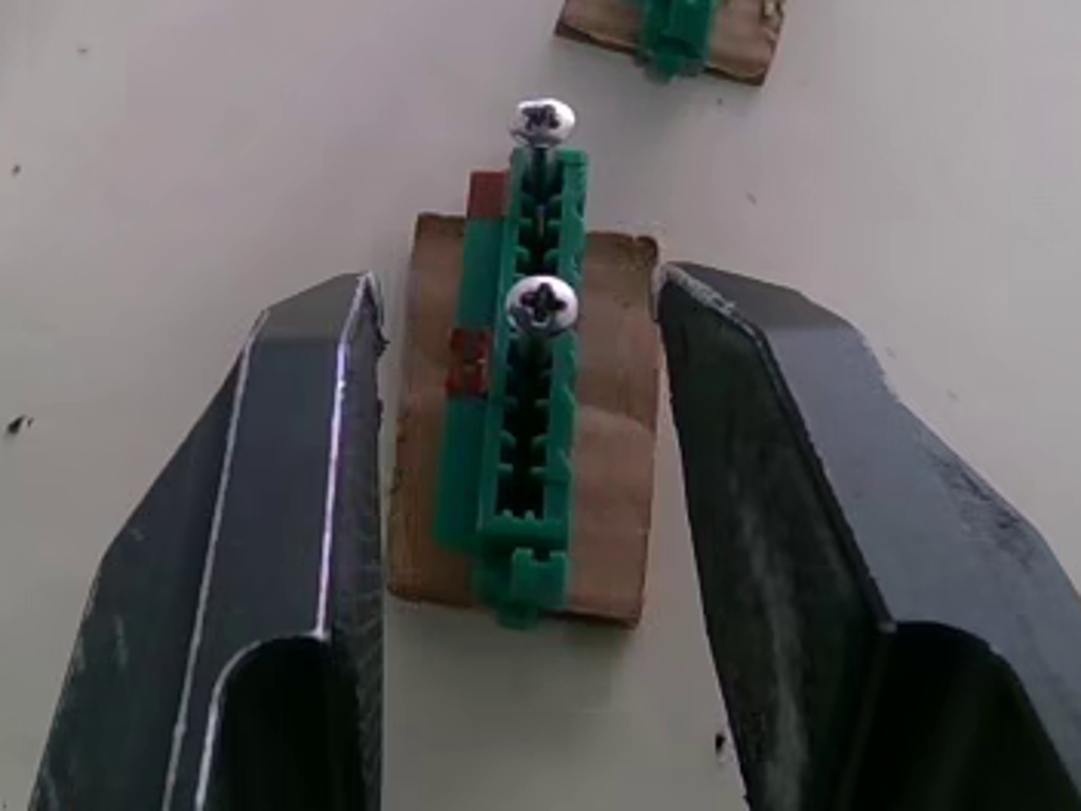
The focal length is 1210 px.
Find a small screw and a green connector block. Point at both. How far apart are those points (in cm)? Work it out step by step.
Small screw: pixel (538, 124), depth ≈ 11.5 cm
Green connector block: pixel (514, 425), depth ≈ 10.8 cm
Gap in the image plane ≈ 2.8 cm
Depth gap = 11.5 - 10.8 = 0.7 cm
Distance = √(gap in the image plane² + depth gap²) = √(2.8² + 0.7²) = 2.9 cm
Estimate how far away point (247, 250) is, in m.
0.136
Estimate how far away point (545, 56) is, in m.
0.149
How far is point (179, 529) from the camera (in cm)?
6.9
